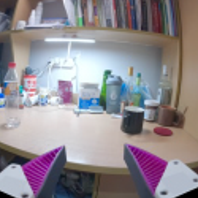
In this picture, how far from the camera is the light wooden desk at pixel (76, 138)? 18.5 in.
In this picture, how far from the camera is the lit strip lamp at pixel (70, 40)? 29.7 in.
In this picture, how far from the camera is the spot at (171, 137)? 20.5 in.
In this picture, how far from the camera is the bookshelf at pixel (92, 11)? 25.8 in.
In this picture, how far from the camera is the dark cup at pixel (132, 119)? 21.4 in.
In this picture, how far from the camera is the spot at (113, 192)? 19.8 in.
